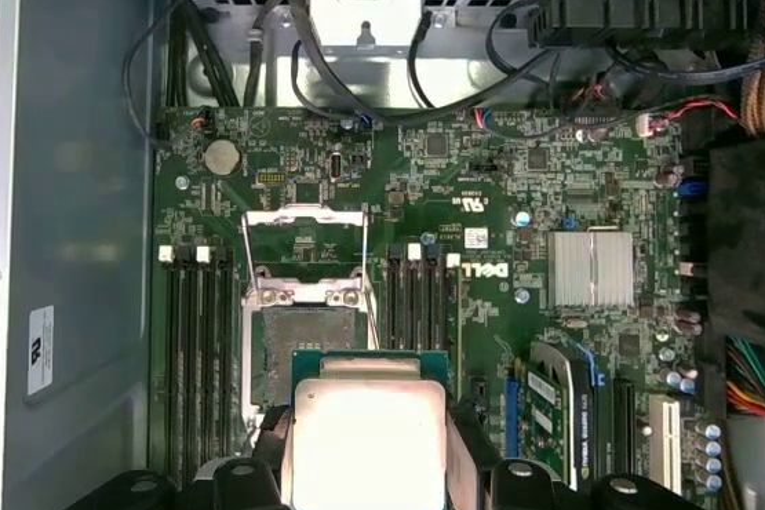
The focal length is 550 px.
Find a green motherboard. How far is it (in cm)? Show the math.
Position in the image: (495, 246)
Opposite edges: (152, 290), (673, 316)
Apparent span = sqrt((673 - 152)^2 + (316 - 290)^2) = 522 px
Physical span: about 29.8 cm
Depth = focal length * physical span / apparent span = 550 * 29.8 / 522 = 31.4 cm
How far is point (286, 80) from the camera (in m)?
0.333
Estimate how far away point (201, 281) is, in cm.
30.9
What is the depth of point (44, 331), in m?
0.204
